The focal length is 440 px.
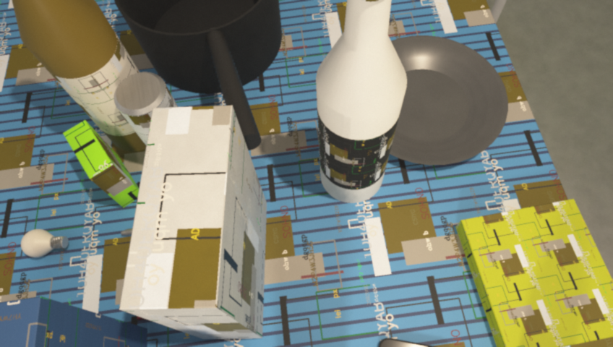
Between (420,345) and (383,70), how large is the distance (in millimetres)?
280

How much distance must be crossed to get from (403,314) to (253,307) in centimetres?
16.3

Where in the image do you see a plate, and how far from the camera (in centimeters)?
(447, 102), 57.2 centimeters

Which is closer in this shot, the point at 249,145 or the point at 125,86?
the point at 249,145

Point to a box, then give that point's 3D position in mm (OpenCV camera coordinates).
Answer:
[102,163], at (-214, -10, 465)

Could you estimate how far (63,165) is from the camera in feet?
1.852

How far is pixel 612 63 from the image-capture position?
132.9cm

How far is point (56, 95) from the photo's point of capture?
613 mm

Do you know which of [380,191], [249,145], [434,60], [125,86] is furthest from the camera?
[434,60]

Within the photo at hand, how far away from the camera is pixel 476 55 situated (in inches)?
22.84

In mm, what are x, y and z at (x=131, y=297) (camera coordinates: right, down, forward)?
(-111, 79, 282)

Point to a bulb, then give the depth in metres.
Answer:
[41, 243], 0.493 metres

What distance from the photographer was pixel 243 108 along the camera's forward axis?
423 mm

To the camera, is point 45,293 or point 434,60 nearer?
point 45,293

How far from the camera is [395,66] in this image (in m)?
0.341

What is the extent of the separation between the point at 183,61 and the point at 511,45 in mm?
1174

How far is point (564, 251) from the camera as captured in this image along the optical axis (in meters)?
0.462

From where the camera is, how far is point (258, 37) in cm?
55.2

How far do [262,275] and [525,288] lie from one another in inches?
10.63

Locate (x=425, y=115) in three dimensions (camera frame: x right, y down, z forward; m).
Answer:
(0.152, -0.074, 0.566)
